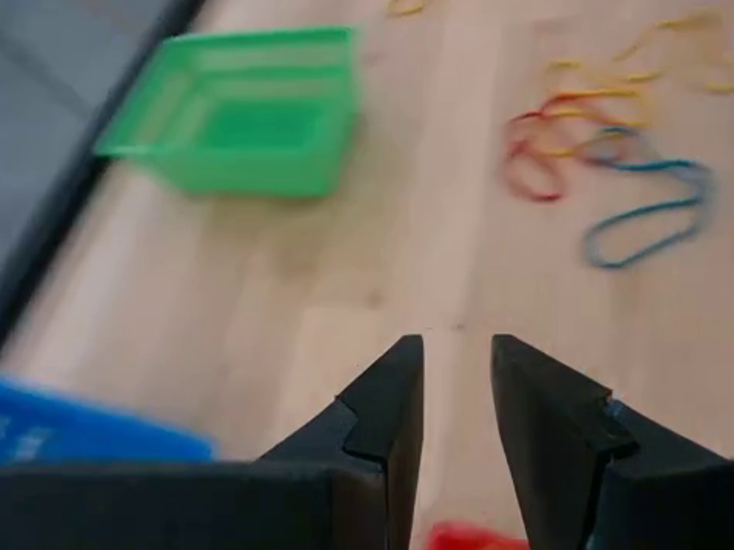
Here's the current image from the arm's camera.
**ok so the spot at (231, 159) and the spot at (136, 34), which one is further away from the camera in this shot**
spot at (136, 34)

**need distance the spot at (231, 159) to the spot at (176, 454)
[metres]**
0.167

**Depth reading at the spot at (45, 453) (metres)?**
0.295

**Guess how far the spot at (186, 383) is from the lens. [metres]**
0.300

**What's the 3D distance the spot at (14, 76) to the spot at (45, 453) (metres)?**
2.643

**Find the distance between the spot at (176, 454) and the camera. [metres]**
0.230

**Looking at this photo, what's the depth of the spot at (326, 348) (metres)?**
0.285

**Looking at this photo, what's the depth of the spot at (14, 76) (metres)?**
2.340

